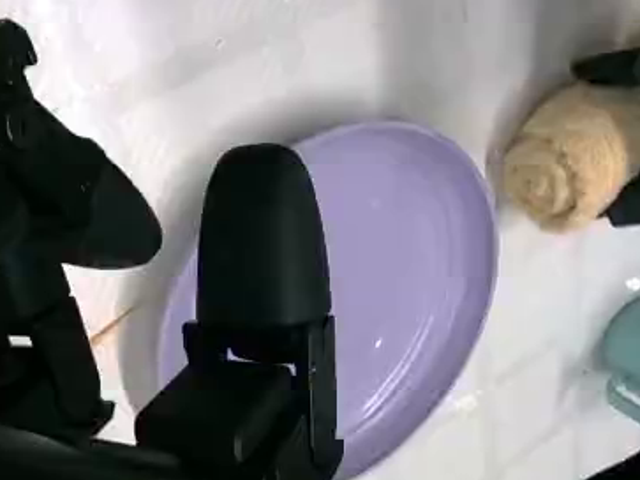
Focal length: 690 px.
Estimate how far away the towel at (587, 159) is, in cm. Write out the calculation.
Actual size ≈ 5.5 cm
Endpoints: (536, 108), (620, 192)
Size in the image = √((620 - 536)² + (192 - 108)²) = 119 px
Depth = focal length × actual size / size in the image = 690 × 5.5 / 119 = 31.9 cm
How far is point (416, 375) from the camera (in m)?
0.368
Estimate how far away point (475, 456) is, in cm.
43.3
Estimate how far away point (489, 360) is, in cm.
40.3
